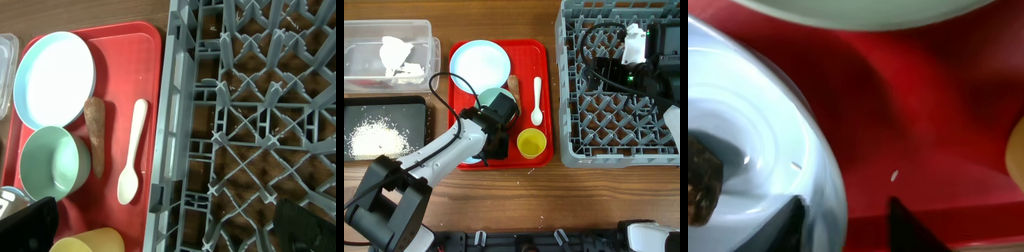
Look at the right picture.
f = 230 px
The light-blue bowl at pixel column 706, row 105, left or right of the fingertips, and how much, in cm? 6.2 cm to the left.
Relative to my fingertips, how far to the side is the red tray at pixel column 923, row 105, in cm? 3.7 cm to the right.
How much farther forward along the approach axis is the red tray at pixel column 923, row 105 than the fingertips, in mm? ~29 mm.
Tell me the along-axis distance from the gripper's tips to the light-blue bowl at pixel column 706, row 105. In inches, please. ~1.0 in.
